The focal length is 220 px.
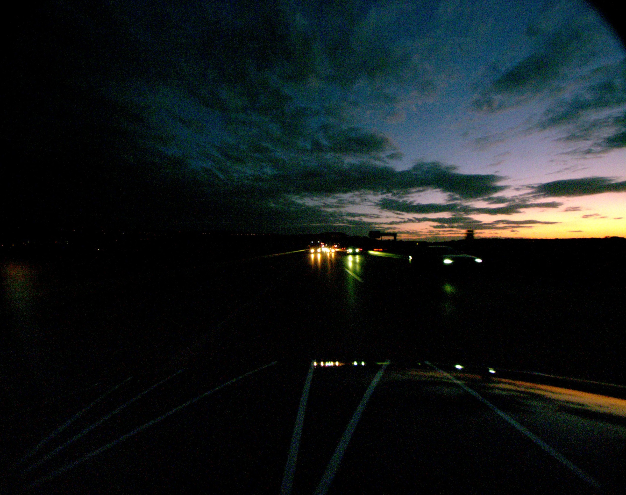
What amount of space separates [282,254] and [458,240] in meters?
35.6

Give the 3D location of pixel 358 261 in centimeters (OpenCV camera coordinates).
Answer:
(462, 124, 2316)

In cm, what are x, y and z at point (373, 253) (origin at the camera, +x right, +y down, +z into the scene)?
(1053, 60, 3884)

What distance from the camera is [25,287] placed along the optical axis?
1620 centimetres

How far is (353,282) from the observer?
999cm

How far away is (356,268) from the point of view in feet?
52.7

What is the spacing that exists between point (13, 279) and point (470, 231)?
63.0 meters

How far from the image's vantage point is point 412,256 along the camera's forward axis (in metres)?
14.8

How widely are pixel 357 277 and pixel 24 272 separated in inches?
1213

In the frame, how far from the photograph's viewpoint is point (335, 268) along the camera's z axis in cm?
1654

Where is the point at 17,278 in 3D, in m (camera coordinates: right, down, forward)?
(-26.11, 2.52, 19.31)

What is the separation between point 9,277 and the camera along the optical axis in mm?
19354

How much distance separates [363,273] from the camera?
42.6 ft

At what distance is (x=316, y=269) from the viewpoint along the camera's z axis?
16.9 metres

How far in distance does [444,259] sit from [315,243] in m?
52.9

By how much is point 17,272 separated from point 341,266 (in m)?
30.8

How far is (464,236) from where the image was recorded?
44295 millimetres
